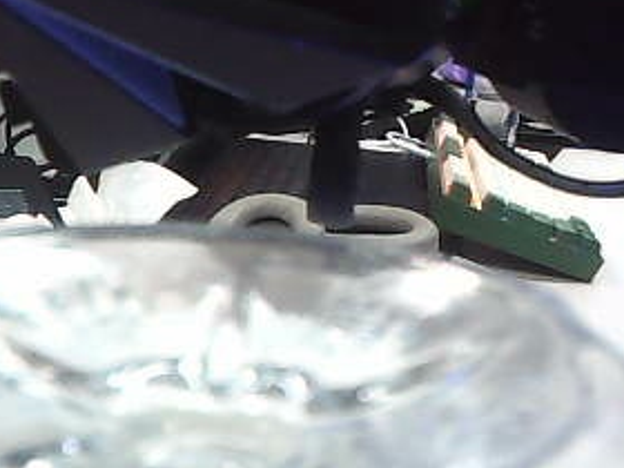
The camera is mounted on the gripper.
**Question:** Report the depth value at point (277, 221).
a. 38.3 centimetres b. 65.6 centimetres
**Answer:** b. 65.6 centimetres

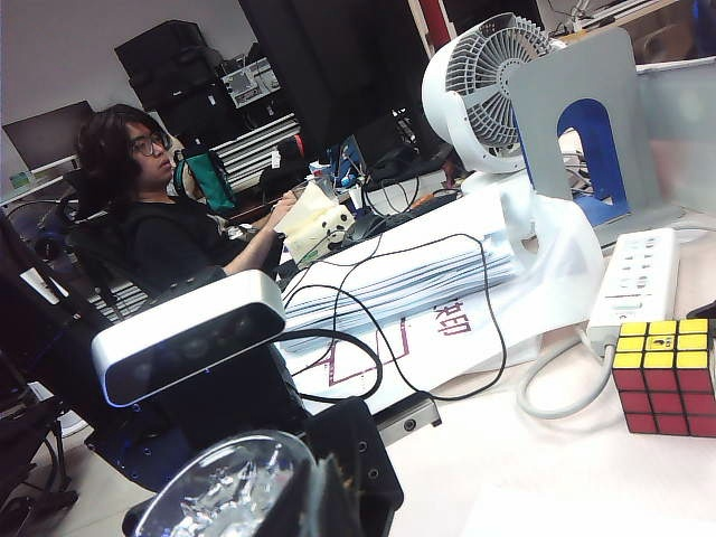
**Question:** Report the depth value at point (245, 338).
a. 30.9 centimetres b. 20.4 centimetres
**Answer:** b. 20.4 centimetres

